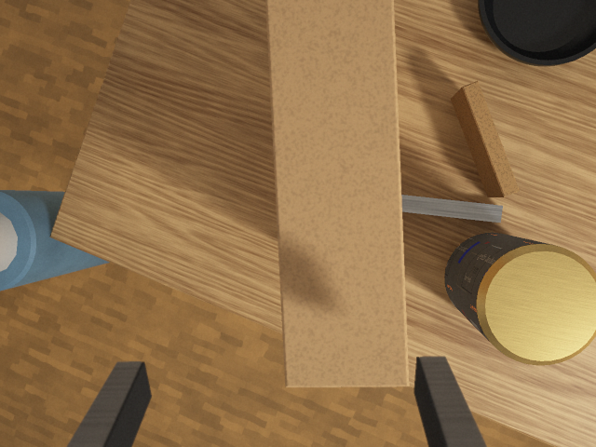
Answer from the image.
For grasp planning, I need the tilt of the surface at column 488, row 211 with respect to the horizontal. approximately 0°
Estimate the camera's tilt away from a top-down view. approximately 7°
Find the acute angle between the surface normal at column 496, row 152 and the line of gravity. approximately 0°
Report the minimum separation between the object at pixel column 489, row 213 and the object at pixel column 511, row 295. approximately 0.8 centimeters
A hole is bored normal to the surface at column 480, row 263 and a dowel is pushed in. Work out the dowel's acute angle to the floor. approximately 0°
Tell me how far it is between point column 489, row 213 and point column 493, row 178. approximately 3.5 centimeters
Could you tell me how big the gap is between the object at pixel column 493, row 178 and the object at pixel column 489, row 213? approximately 0.5 centimeters
